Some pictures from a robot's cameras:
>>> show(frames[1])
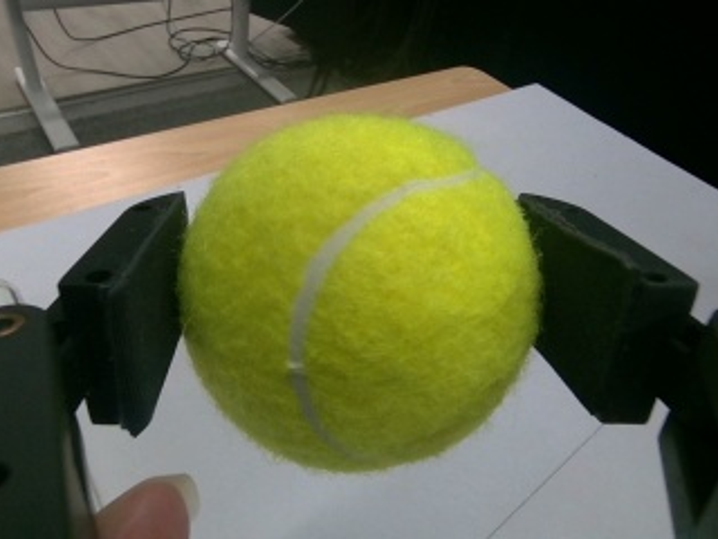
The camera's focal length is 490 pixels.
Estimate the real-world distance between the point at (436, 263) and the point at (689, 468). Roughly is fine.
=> 5 centimetres
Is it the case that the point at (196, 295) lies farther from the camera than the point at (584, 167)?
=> No
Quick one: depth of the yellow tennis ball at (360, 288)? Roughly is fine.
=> 8 centimetres
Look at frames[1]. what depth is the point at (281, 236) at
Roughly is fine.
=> 8 centimetres
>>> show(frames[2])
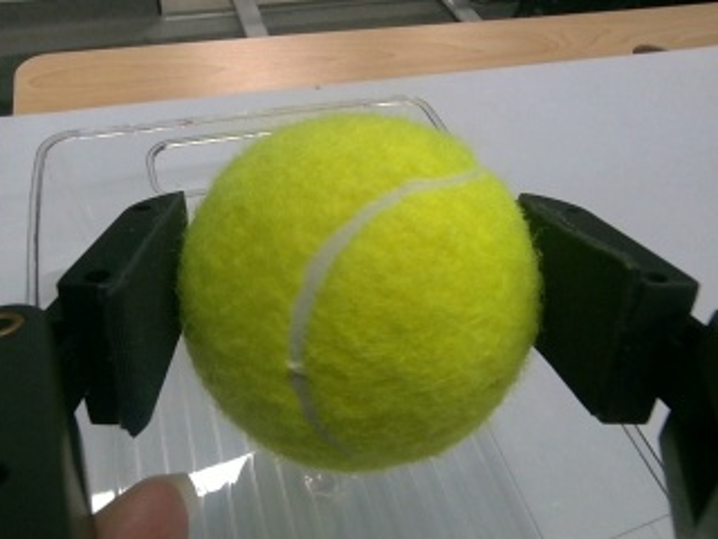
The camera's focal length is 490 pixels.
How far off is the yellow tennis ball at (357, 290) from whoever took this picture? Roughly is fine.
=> 8 centimetres
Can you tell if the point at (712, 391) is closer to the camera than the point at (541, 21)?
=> Yes
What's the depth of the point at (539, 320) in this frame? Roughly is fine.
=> 10 centimetres
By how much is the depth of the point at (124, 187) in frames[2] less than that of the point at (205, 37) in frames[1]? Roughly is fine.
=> 186 centimetres
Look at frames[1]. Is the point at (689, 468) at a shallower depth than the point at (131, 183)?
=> Yes
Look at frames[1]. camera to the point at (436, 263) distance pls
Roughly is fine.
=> 8 centimetres
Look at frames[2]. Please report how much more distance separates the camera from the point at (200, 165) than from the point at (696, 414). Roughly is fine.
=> 16 centimetres
